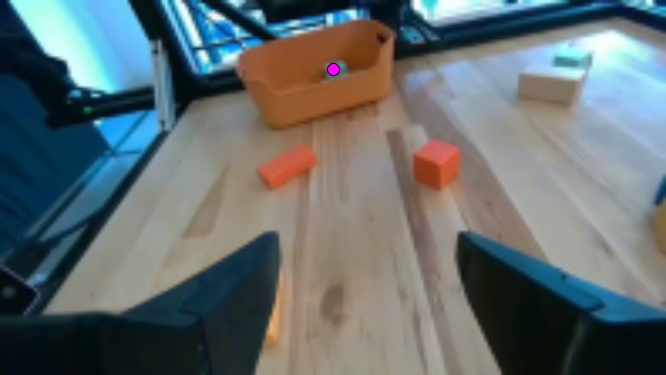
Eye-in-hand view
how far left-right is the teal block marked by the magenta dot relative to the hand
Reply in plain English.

The lateral offset of the teal block marked by the magenta dot from the gripper fingertips is 2.0cm left.

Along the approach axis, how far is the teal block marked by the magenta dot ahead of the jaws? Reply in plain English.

Along the gripper's pointing direction, the teal block marked by the magenta dot lies ahead of the fingertips by 43.6cm.

